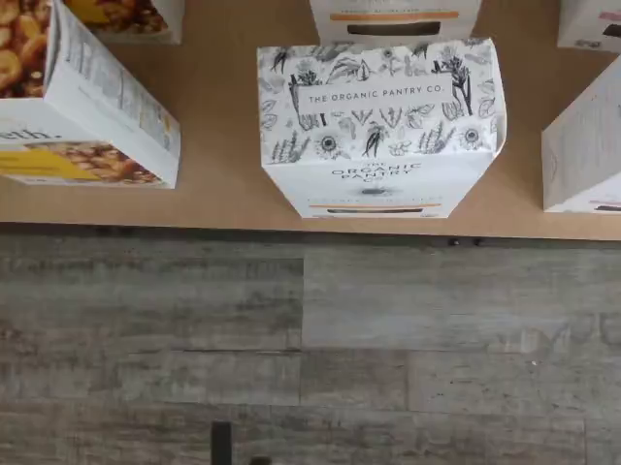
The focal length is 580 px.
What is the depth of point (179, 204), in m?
0.492
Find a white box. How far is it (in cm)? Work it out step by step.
Position in the image: (382, 133)
Endpoints: (261, 135), (506, 126)
Span in the image = sqrt((506 - 261)^2 + (135 - 126)^2) = 245 px
Physical span ≈ 12.3 cm
Depth = focal length * physical span / span in the image = 580 * 12.3 / 245 = 29.1 cm
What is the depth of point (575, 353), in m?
0.516
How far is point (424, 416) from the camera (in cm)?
52.2
